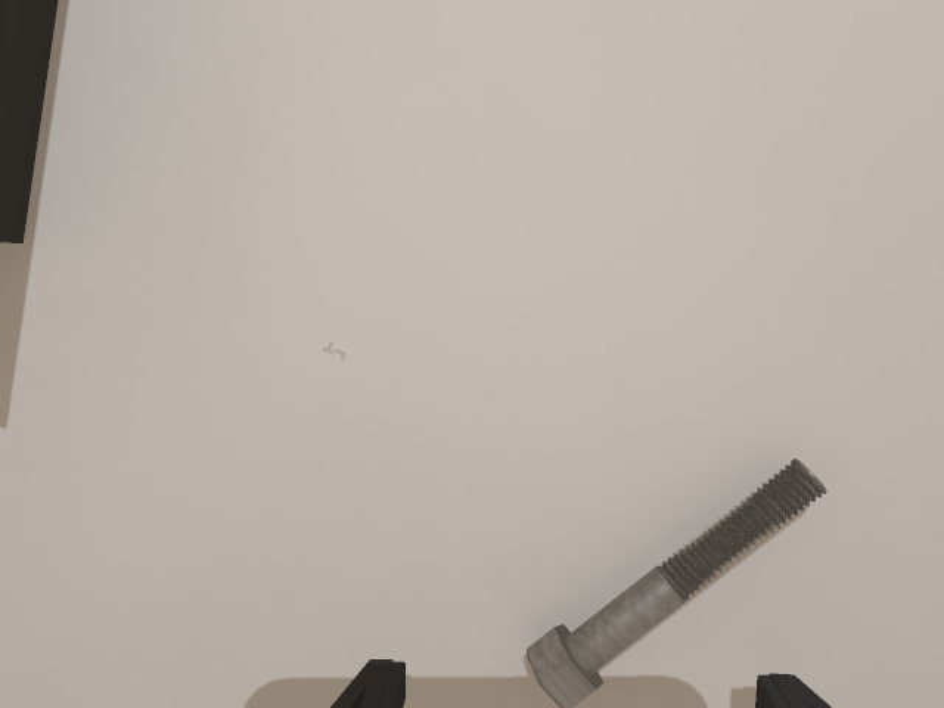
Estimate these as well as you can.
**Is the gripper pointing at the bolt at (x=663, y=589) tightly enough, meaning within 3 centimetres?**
Yes.

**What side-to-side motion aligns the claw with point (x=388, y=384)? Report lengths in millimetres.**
Left: 26 millimetres.

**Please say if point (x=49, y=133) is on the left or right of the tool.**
Left.

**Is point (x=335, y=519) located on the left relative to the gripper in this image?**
Yes.

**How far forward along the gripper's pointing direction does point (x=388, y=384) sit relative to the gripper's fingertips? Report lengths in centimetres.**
Approx. 0.8 centimetres.

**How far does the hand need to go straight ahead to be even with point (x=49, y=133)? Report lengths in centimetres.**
Approx. 0.8 centimetres.

